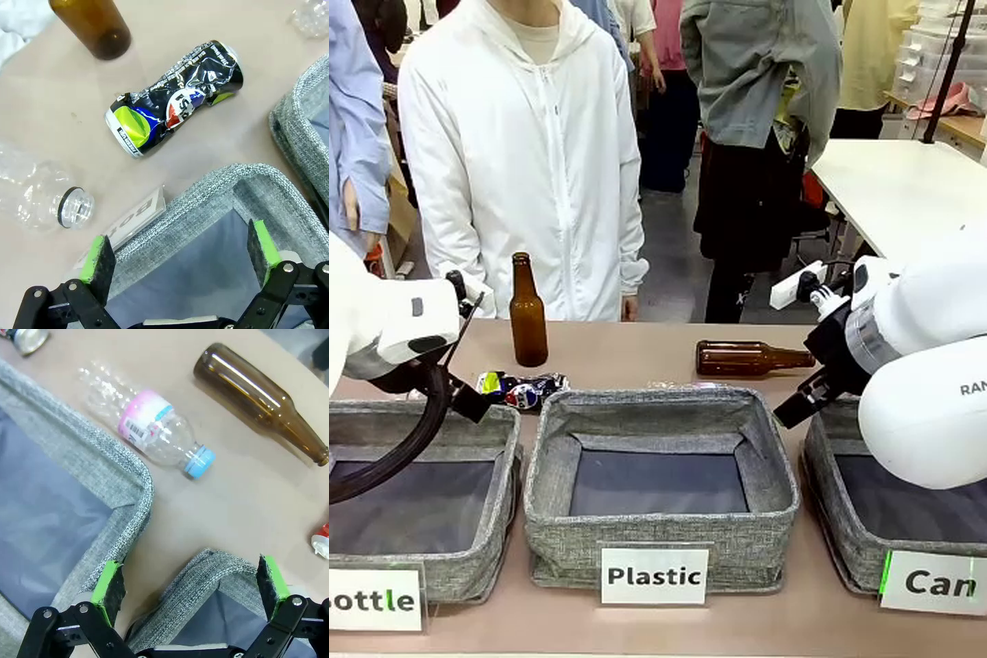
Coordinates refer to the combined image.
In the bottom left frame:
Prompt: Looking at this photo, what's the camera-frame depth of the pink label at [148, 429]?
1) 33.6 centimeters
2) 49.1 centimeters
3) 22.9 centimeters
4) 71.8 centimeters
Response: 3

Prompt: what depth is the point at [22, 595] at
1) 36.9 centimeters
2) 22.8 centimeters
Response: 2

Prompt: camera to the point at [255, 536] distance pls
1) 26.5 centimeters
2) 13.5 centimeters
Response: 1

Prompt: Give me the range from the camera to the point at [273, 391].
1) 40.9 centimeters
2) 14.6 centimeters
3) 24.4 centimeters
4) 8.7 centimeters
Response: 3

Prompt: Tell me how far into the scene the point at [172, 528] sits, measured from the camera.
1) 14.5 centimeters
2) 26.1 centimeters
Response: 2

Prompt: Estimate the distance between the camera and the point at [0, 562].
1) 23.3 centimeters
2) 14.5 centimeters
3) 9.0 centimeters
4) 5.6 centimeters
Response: 1

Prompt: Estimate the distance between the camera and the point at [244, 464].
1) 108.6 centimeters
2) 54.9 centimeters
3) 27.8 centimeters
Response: 3

